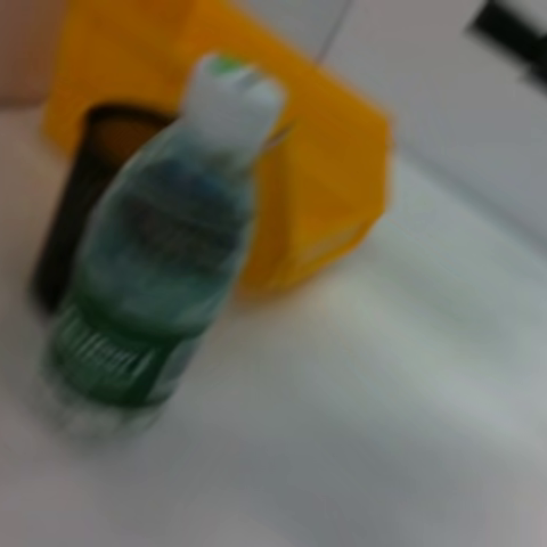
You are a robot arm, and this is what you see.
Is the bottle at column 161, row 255 too wide to go between the gripper's fingers at their full opening of 1 in? Answer yes or no.
Answer:
yes
To land on the bottle, should the dark holder at column 115, row 128 move up or down on screen?
Answer:
down
Which way must the dark holder at column 115, row 128 move to be centred horizontally in the photo, right or left?
Answer:
right
Right or left: which way would the bottle need to move to be horizontally centred in the frame?
Answer:
right
